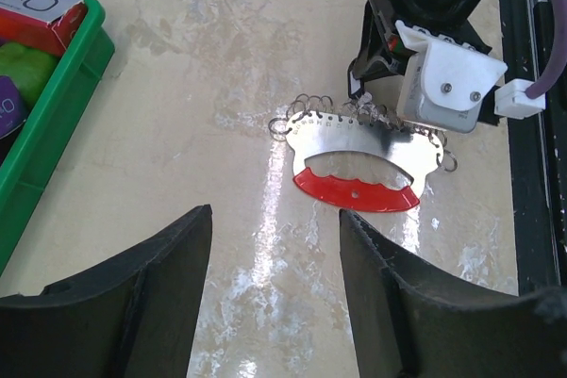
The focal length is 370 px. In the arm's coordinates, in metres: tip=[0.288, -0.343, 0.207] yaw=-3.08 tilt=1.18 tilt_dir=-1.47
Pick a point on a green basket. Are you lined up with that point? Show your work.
Green basket: pixel (21, 180)
Spot straight below the gripper: (300, 253)
Offset right in the image ~ -0.243 m
Offset up in the image ~ 0.058 m
Image right, in the arm's axes = (cos(yaw), sin(yaw)) = (cos(-3.08), sin(-3.08)) = (-0.998, -0.062)
Image up, in the arm's axes = (-sin(yaw), cos(yaw)) = (0.062, -0.998)
Move = offset right * image right + offset up * image up = -0.243 * (-0.998, -0.062) + 0.058 * (0.062, -0.998) = (0.246, -0.043) m
Goal = tip + move = (0.288, -0.343) + (0.246, -0.043) = (0.534, -0.386) m
Length of the move = sqrt(0.246**2 + (-0.043)**2) = 0.250 m
Lined up (within 0.02 m)? 0.250 >= 0.02, so no
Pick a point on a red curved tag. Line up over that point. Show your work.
Red curved tag: pixel (355, 194)
Spot straight below the gripper: (300, 253)
Offset right in the image ~ 0.052 m
Offset up in the image ~ 0.054 m
Image right, in the arm's axes = (cos(yaw), sin(yaw)) = (cos(-3.08), sin(-3.08)) = (-0.998, -0.062)
Image up, in the arm's axes = (-sin(yaw), cos(yaw)) = (0.062, -0.998)
Move = offset right * image right + offset up * image up = 0.052 * (-0.998, -0.062) + 0.054 * (0.062, -0.998) = (-0.049, -0.057) m
Goal = tip + move = (0.288, -0.343) + (-0.049, -0.057) = (0.239, -0.400) m
Length of the move = sqrt((-0.049)**2 + (-0.057)**2) = 0.075 m
Already lined up (within 0.02 m)? 0.075 >= 0.02, so no
